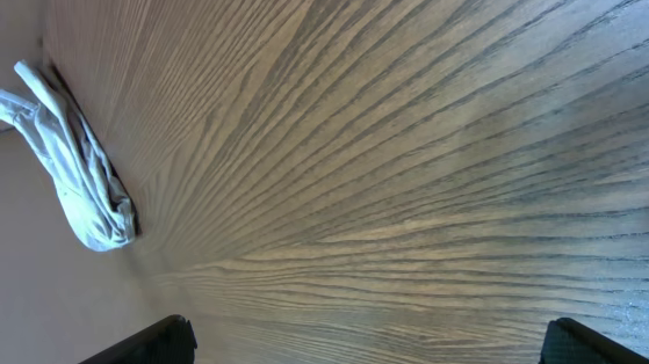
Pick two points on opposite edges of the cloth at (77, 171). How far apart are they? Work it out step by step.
Real size ~ 26.1 cm
Edges: (31, 101), (124, 243)
Size in pixels = sqrt((124 - 31)**2 + (243 - 101)**2) = 170 px
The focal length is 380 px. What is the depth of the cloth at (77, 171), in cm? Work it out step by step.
Depth = focal length * real size / size in pixels = 380 * 26.1 / 170 = 58.3 cm
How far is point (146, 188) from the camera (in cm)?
48.0
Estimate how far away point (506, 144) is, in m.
0.146
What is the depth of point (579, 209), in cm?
13.7
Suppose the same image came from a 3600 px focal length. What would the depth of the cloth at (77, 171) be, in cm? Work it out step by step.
Depth = focal length * real size / size in pixels = 3600 * 26.1 / 170 = 552.7 cm
